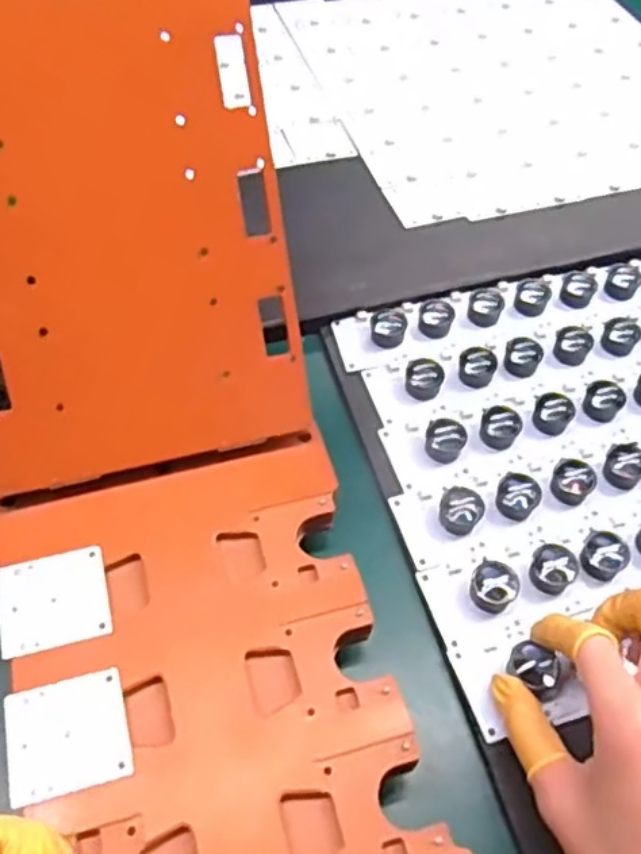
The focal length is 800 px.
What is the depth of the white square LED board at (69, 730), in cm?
33.1
